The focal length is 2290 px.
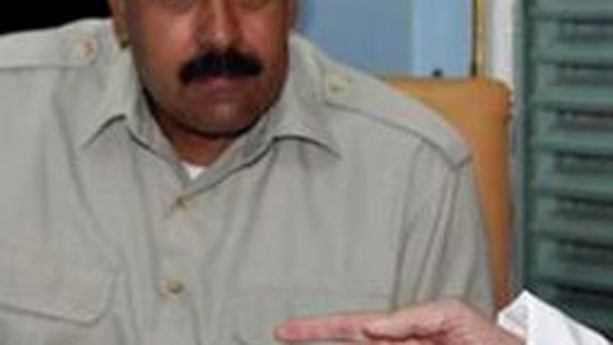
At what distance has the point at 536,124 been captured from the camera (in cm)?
397

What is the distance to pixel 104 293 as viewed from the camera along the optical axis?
111 inches

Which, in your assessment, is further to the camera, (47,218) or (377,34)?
(377,34)

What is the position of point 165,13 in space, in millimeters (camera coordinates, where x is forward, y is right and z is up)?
(2830, -173, 195)

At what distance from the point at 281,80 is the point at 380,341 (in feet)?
2.47

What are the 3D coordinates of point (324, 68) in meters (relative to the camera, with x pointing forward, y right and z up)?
(2.98, 0.02, 0.13)

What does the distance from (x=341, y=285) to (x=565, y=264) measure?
1178 millimetres

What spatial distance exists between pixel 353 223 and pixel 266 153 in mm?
142

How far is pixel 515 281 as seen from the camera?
4.00 m

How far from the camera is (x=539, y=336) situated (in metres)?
2.13

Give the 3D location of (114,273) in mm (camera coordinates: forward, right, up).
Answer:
(2834, -235, -125)

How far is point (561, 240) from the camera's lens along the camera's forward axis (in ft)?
13.0

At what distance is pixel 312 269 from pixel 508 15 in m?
1.25

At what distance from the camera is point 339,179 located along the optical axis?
9.45 feet

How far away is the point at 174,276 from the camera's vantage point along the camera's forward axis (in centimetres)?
283

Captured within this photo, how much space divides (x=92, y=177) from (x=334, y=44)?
4.72 feet

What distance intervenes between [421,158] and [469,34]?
115 centimetres

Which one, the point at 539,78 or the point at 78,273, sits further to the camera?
the point at 539,78

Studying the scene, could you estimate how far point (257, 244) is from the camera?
2.85 m

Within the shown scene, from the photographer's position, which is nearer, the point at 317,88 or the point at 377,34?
the point at 317,88

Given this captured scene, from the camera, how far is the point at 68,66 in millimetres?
2987
